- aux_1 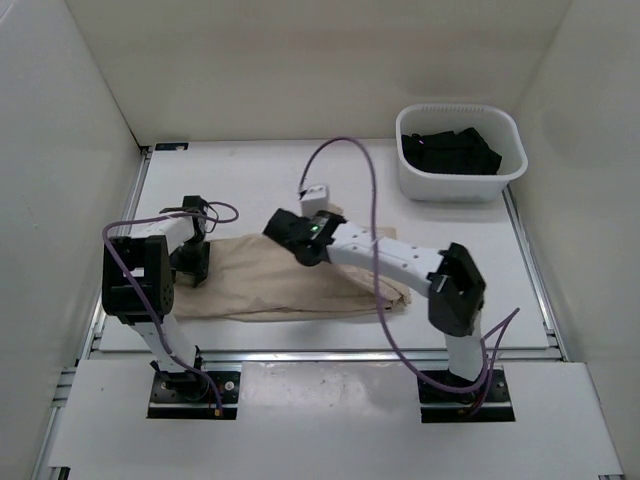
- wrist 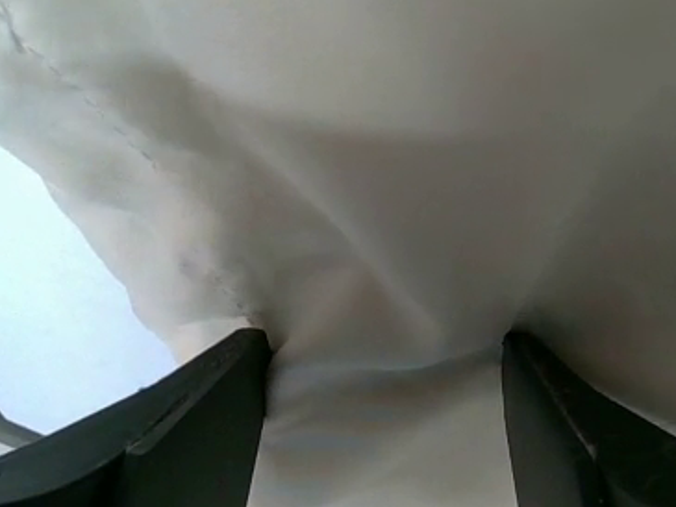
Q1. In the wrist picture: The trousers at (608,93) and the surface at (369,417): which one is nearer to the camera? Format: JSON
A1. {"answer": "trousers at (608,93)"}

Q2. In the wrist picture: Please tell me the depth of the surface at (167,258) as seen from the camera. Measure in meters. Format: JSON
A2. {"answer_m": 0.159}

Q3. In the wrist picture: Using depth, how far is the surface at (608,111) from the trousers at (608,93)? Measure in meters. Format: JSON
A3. {"answer_m": 0.003}

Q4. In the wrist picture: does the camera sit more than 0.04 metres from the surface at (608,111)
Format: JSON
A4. {"answer": true}

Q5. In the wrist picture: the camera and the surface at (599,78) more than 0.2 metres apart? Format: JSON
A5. {"answer": false}

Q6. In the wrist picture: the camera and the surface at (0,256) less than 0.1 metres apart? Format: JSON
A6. {"answer": false}

